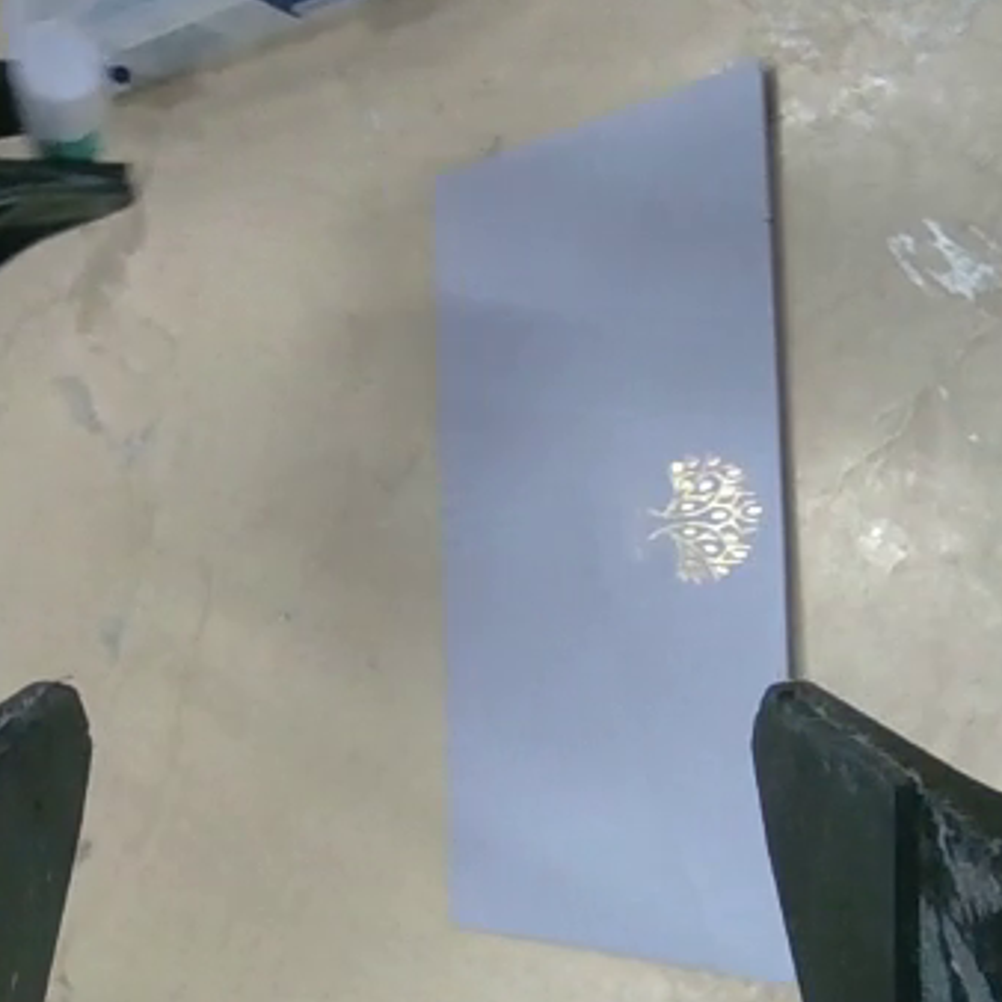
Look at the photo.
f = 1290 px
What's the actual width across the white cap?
2.1 cm

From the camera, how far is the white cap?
28.9 cm

